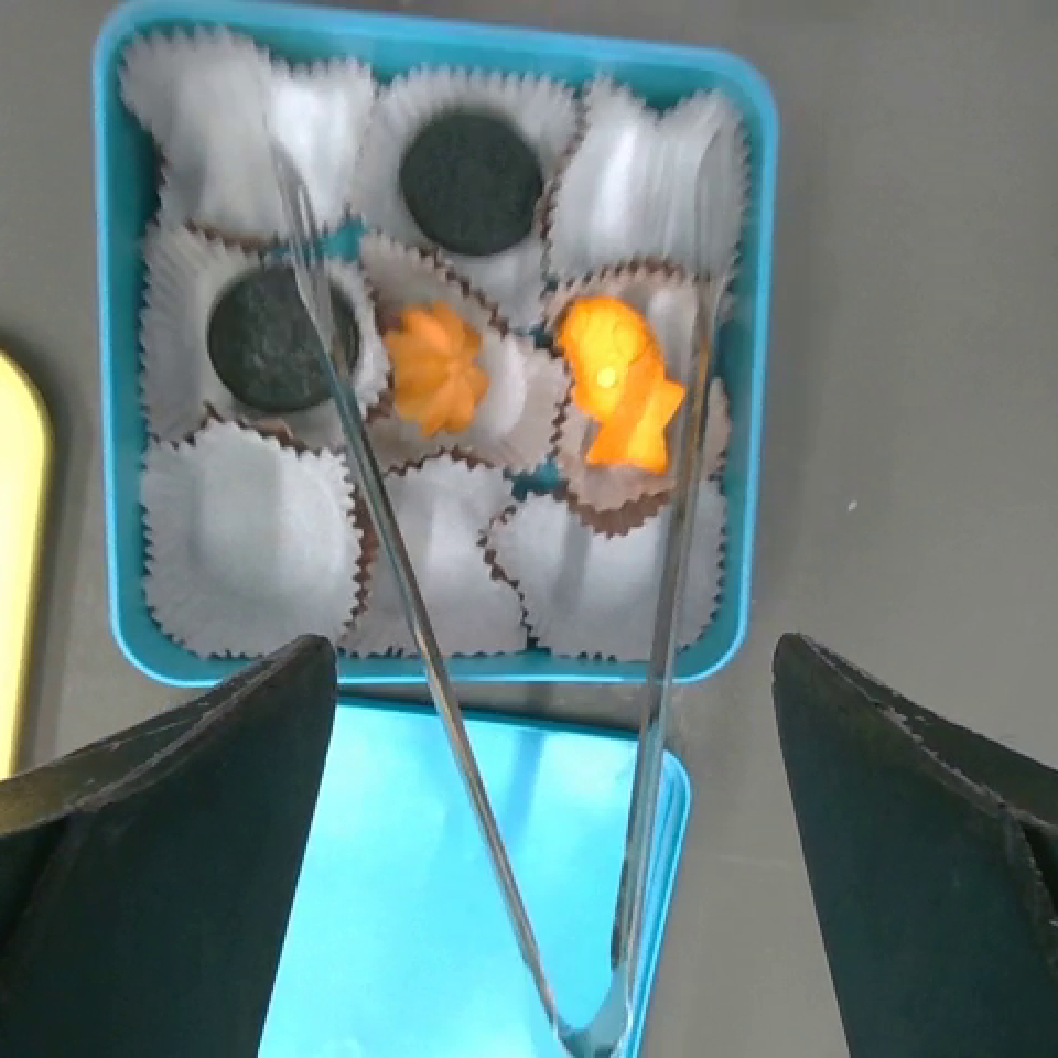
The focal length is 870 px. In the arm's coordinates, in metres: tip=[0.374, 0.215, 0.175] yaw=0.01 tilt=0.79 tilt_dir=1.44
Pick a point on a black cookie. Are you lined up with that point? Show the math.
Black cookie: pixel (470, 175)
Where the gripper would land if lowered vertically: (501, 559)
Gap right in the picture: about -0.010 m
Gap up in the picture: about 0.122 m
Picture right, in the arm's axes = (cos(yaw), sin(yaw)) = (cos(0.01), sin(0.01)) = (1.000, 0.010)
Picture up, in the arm's axes = (-sin(yaw), cos(yaw)) = (-0.010, 1.000)
Move = gap right * picture right + gap up * picture up = -0.010 * (1.000, 0.010) + 0.122 * (-0.010, 1.000) = (-0.011, 0.122) m
Target = tip + move = (0.374, 0.215) + (-0.011, 0.122) = (0.363, 0.337) m
Distance to move = sqrt((-0.011)^2 + 0.122^2) = 0.122 m
Lined up (within 0.02 m)? 0.122 >= 0.02, so no
